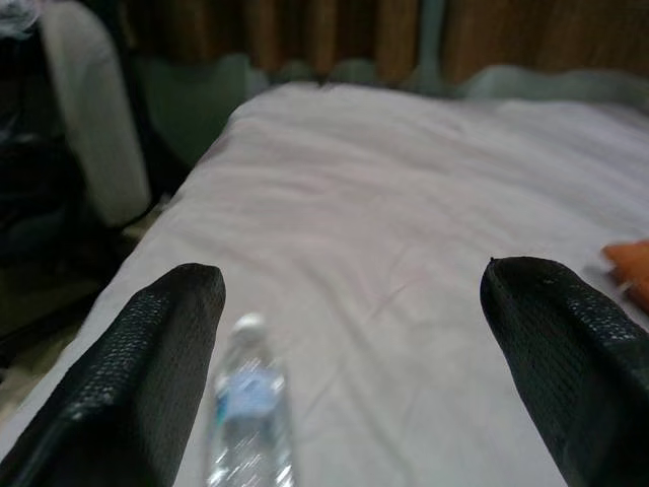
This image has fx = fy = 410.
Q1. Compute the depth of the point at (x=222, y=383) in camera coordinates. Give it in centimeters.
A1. Around 36.0 centimeters.

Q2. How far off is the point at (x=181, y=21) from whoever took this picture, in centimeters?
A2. Around 82.4 centimeters.

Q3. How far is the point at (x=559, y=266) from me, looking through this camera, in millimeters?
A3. Around 82 millimeters.

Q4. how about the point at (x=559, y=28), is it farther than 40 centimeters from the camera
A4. Yep.

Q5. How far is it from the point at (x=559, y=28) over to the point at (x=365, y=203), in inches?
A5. Around 22.7 inches.

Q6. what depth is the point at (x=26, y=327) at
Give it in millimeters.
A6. Around 867 millimeters.

